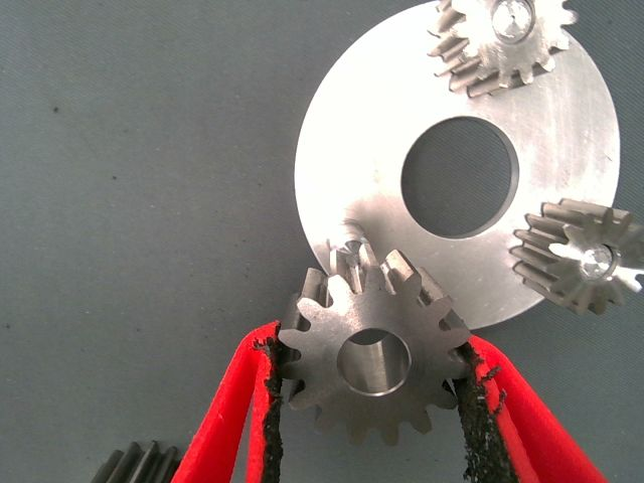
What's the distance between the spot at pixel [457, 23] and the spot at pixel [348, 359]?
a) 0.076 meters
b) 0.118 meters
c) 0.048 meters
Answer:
b
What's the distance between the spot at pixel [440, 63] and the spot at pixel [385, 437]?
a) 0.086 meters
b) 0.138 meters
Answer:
b
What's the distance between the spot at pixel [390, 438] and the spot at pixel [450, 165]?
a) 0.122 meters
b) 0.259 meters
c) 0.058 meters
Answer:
a
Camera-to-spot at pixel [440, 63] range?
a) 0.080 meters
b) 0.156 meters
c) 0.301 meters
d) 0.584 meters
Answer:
b
